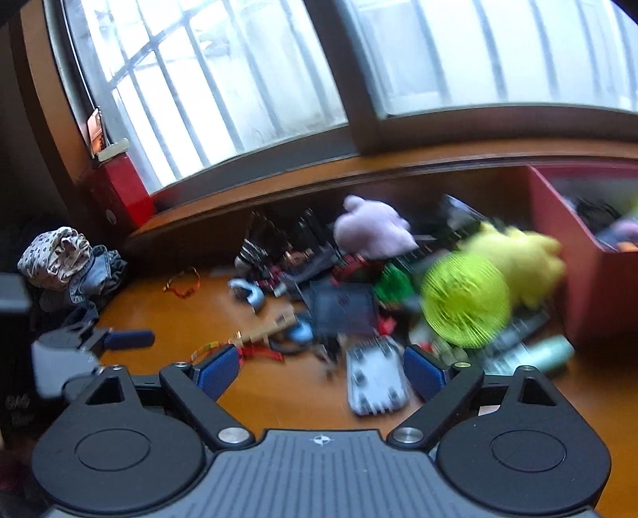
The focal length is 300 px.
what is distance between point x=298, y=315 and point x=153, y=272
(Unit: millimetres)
About 477 millimeters.
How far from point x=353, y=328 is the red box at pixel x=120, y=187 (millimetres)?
It's about 658 millimeters.
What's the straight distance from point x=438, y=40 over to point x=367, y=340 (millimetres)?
526 millimeters or so.
